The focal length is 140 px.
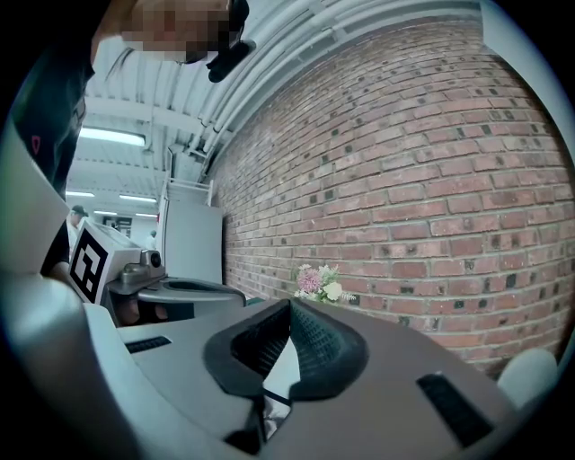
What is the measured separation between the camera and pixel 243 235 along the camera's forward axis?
108.0 centimetres

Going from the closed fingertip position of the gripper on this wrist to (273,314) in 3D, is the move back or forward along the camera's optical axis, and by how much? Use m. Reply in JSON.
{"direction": "back", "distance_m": 0.023}

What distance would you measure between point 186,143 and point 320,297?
10.116 feet

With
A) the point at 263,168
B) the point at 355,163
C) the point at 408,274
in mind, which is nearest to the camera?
the point at 408,274

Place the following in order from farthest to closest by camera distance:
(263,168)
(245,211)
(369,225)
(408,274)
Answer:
(245,211)
(263,168)
(369,225)
(408,274)

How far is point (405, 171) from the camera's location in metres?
0.357

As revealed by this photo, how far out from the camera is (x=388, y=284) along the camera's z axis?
1.240 feet

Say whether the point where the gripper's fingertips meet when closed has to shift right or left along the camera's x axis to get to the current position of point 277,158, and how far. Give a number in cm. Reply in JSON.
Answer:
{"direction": "left", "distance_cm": 7.8}

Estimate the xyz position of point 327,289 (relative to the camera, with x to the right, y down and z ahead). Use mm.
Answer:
(98, 156, 332)

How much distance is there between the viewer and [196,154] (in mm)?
1852

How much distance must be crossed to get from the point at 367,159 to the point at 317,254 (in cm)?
44.2

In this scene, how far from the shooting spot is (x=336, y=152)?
0.547m

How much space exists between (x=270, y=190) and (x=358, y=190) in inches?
21.71

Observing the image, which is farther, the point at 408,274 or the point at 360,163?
the point at 360,163

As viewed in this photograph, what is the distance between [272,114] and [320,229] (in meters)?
1.096

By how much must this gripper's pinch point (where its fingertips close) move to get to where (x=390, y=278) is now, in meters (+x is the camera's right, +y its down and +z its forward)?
(0.338, 0.108, 0.269)

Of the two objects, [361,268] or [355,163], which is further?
[355,163]

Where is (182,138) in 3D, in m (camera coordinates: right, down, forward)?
(-1.898, -1.621, 1.771)

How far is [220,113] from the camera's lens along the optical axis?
1.261 metres

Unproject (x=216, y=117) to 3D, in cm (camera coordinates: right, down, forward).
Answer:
(-90.6, -140.5, 128.4)

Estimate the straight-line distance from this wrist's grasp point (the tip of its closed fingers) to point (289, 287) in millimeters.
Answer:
628

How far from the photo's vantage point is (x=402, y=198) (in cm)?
36.8

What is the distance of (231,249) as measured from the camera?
1241 mm

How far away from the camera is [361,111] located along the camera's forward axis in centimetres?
45.6

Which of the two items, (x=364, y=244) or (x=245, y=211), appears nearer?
(x=364, y=244)

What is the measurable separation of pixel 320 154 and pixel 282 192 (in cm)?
29.7

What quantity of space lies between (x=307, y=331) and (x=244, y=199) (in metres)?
1.150
